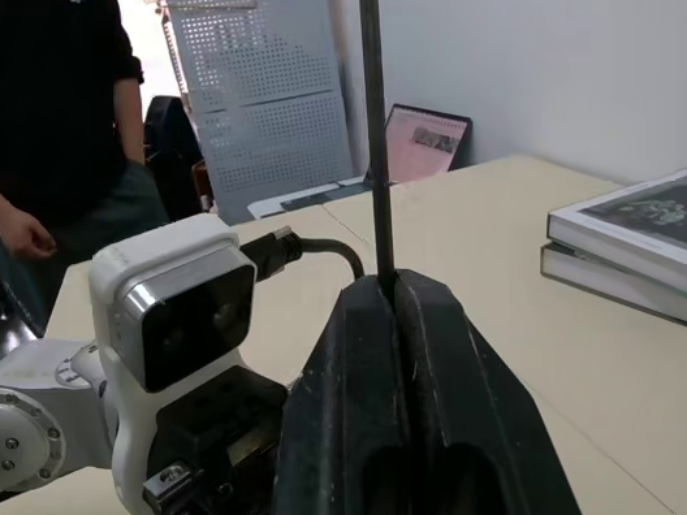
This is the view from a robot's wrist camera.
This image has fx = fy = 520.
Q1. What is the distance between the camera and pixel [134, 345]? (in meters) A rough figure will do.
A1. That's 0.14m.

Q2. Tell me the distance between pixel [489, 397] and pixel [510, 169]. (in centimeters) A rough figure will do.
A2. Roughly 82cm.

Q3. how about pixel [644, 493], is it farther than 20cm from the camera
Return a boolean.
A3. True

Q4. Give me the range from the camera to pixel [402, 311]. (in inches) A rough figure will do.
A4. Roughly 3in from the viewpoint.

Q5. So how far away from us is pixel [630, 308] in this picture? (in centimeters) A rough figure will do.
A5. It's roughly 45cm from the lens.

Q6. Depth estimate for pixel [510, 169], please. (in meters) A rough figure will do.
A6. 0.83m.

